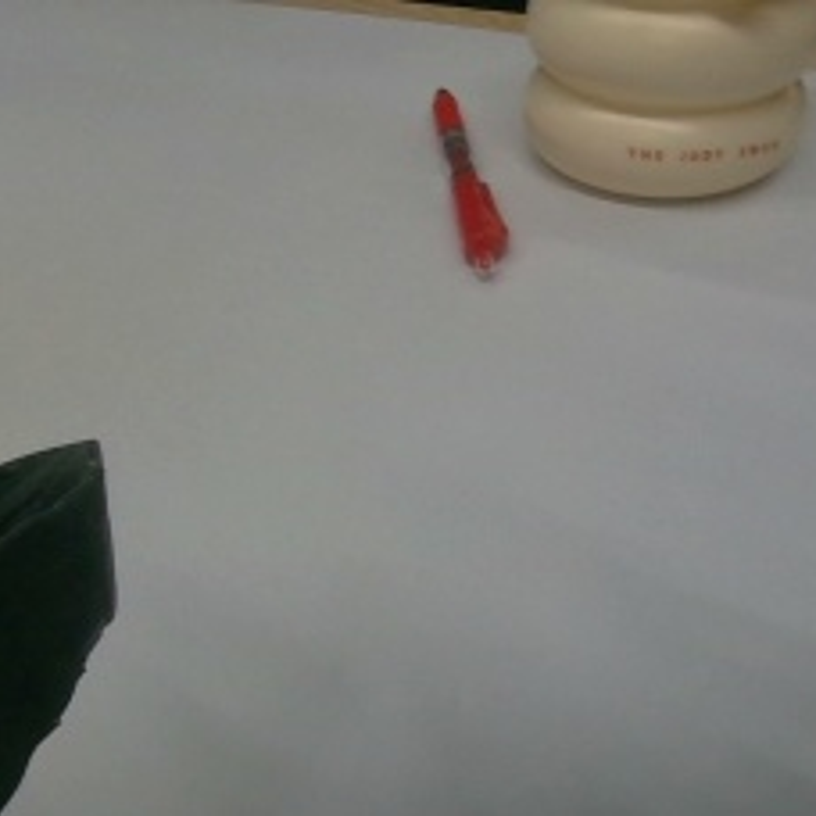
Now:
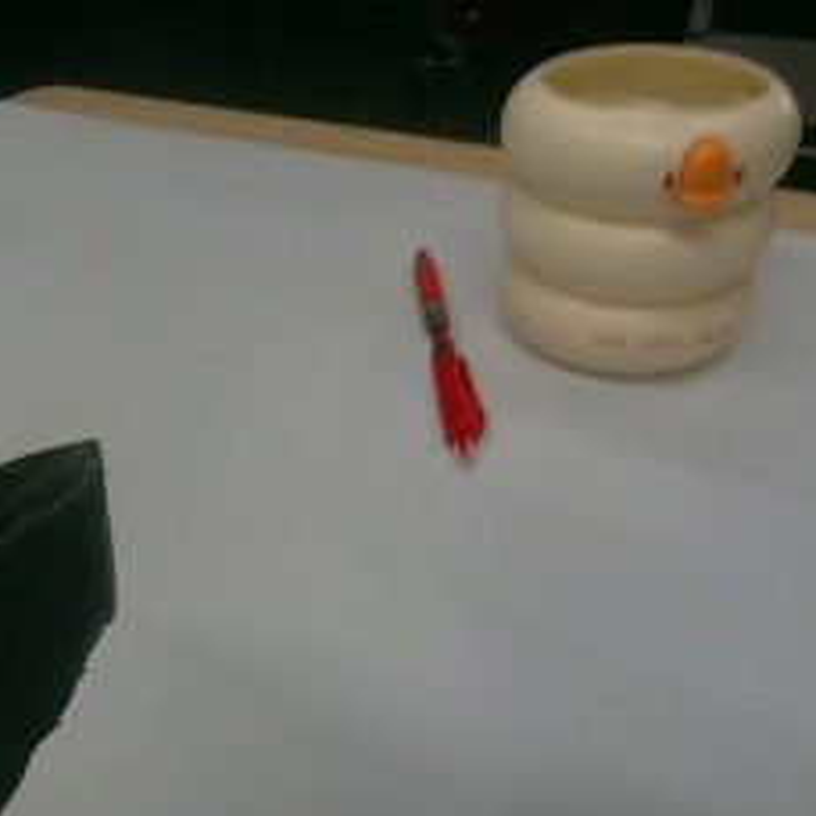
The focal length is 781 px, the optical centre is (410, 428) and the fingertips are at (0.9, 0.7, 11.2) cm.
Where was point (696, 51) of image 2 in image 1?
out of view
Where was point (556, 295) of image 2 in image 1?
[587, 107]
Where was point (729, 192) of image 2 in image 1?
out of view
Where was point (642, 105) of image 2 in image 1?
out of view
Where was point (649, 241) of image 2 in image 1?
[692, 30]
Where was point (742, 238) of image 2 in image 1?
[795, 33]
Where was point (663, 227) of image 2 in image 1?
[709, 12]
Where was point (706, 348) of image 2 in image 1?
[751, 168]
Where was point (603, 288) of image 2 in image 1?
[638, 92]
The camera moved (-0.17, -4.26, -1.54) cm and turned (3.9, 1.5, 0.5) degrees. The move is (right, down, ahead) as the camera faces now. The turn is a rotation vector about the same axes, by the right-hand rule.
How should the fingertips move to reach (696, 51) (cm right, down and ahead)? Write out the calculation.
Same point in image 1: out of view, so can't triangulate
Estimated depth ≈ 30.0 cm
Right of the camera ≈ 11.1 cm
Down from the camera ≈ -14.6 cm
Offset = (right, down, depth) − fingertips = (11.1, -14.6, 30.0) − (0.9, 0.7, 11.2) = (10.2, -15.3, 18.8) cm
Would the fingertips close on that exact spot? no
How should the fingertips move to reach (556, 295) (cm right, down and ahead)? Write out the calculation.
Same point in image 1: (587, 107)
Lens distortion: small
Without the rotation = (587, 107) rotated by (-3.9, -1.5, -0.5) degrees = (559, 168)
Shift in y = 168 − 295 = -127 px
Pixels from centre = 168 − 428 = -260 px
Depth = (focal length × move down − pixels from centre × move ahead) ÷ shift = (781 × (-4.26) − (-260) × (-1.54)) ÷ (-127) = (-3327.06 − 400.4) ÷ (-127) = -3727.46 ÷ (-127) = 29.4 cm
Right of the camera = (x − centre x) × depth ÷ focal length = (556 − 410) × 29.4 ÷ 781 = 5.5 cm
Down from the camera = (y − centre y) × depth ÷ focal length = (295 − 428) × 29.4 ÷ 781 = -5.0 cm
Offset = (right, down, depth) − fingertips = (5.5, -5.0, 29.4) − (0.9, 0.7, 11.2) = (4.6, -5.7, 18.2) cm
Would the fingertips close on that exact spot? no
